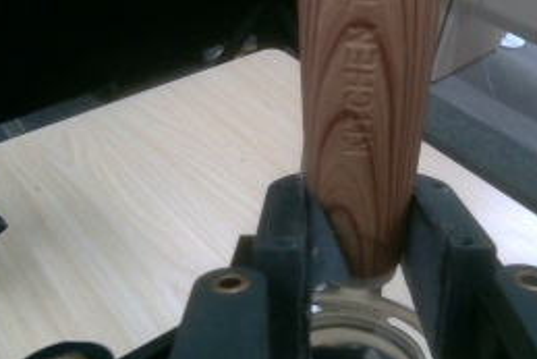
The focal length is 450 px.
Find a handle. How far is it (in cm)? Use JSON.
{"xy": [372, 88], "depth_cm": 8.0}
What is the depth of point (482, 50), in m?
2.203
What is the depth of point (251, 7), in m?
1.563
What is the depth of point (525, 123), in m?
1.908
